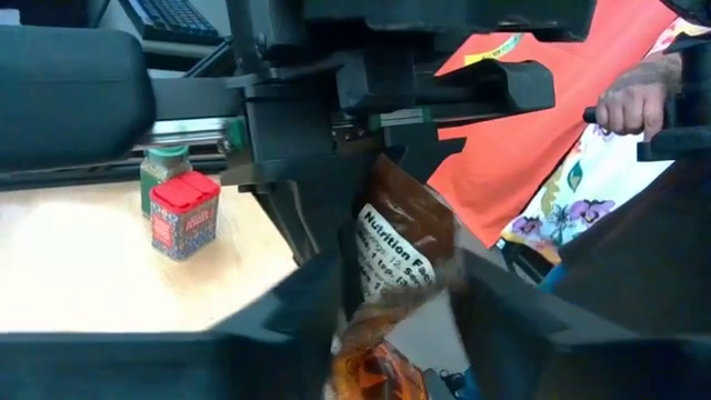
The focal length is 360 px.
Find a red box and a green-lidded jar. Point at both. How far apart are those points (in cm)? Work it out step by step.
Red box: pixel (183, 198), depth: about 38.0 cm
Green-lidded jar: pixel (167, 165), depth: about 39.6 cm
Difference across the image: about 4.6 cm
Depth difference = 39.6 - 38.0 = 1.6 cm
Straight-line distance = sqrt(difference across the image^2 + depth difference^2) = sqrt(4.6^2 + 1.6^2) = 4.9 cm
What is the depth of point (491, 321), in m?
0.08
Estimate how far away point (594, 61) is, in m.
1.46
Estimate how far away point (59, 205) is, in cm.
41.9
